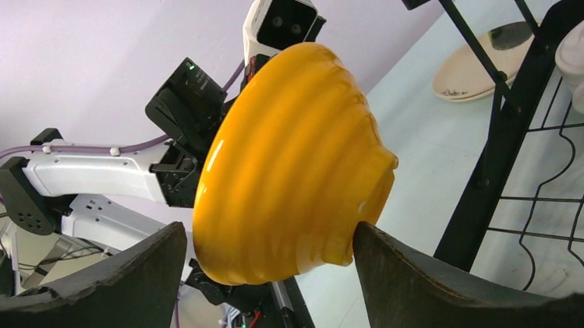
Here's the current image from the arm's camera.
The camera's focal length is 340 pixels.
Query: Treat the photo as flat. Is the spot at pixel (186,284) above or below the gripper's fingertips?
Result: below
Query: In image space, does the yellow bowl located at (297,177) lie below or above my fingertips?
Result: above
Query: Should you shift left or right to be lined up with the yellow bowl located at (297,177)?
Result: right
